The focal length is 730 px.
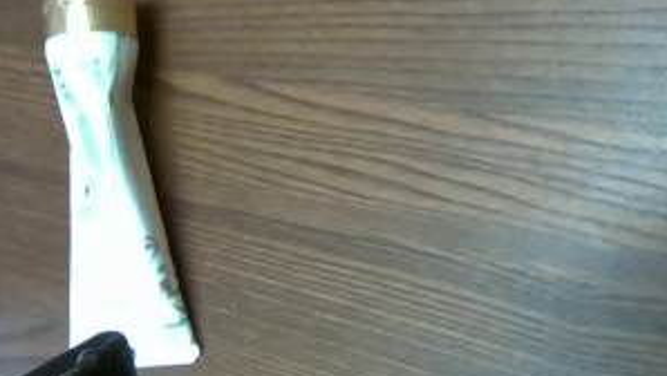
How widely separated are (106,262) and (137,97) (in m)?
0.10

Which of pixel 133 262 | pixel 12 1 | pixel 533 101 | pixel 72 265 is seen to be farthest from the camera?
pixel 12 1

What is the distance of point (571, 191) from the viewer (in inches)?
13.21

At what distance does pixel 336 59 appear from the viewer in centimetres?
39.3

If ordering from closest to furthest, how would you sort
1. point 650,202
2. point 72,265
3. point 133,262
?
1. point 650,202
2. point 133,262
3. point 72,265

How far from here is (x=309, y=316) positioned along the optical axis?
0.40m

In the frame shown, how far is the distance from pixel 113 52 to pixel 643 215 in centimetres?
28.8

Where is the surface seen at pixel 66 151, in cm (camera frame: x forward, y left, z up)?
(48.4, 16.3, 2.5)

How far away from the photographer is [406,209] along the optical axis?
376 mm

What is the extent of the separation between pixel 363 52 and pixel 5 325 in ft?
0.97

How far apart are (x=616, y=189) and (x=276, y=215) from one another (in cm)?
18.4

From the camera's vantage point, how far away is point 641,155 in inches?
12.58

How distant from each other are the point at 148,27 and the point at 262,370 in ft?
0.69

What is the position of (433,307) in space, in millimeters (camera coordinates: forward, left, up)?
(370, -51, -60)

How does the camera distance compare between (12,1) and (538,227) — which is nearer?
(538,227)

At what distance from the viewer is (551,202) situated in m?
0.34

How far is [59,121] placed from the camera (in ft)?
1.60

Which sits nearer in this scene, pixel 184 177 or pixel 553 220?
pixel 553 220

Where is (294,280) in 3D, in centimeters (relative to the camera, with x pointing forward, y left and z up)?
(40.8, 1.9, -4.9)

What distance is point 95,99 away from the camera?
410 mm

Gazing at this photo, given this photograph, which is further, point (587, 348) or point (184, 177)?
point (184, 177)

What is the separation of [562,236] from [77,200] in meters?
0.27

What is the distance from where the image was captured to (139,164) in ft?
1.39
